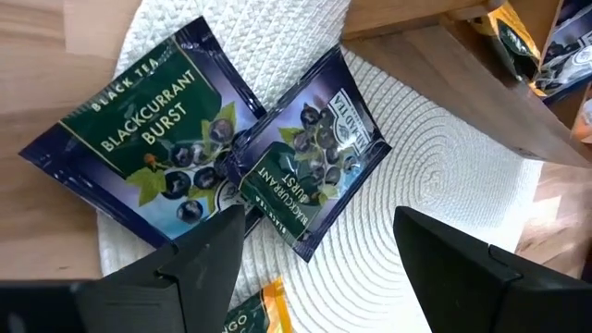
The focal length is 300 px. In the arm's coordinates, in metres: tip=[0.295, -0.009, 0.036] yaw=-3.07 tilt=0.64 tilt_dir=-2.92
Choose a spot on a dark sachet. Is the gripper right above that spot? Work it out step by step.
Dark sachet: at (302, 160)
Where the gripper would land: (288, 202)
Gap right in the image: about 0.008 m
Gap up in the image: about 0.017 m
Image right, in the arm's axes = (cos(yaw), sin(yaw)) = (cos(-3.07), sin(-3.07)) = (-0.997, -0.072)
Image up, in the arm's axes = (-sin(yaw), cos(yaw)) = (0.072, -0.997)
Move = gap right * image right + gap up * image up = 0.008 * (-0.997, -0.072) + 0.017 * (0.072, -0.997) = (-0.007, -0.018) m
Goal = tip + move = (0.295, -0.009) + (-0.007, -0.018) = (0.288, -0.027) m
Distance to move = sqrt((-0.007)^2 + (-0.018)^2) = 0.019 m
Lined up (within 0.02 m)? 0.019 < 0.02, so yes
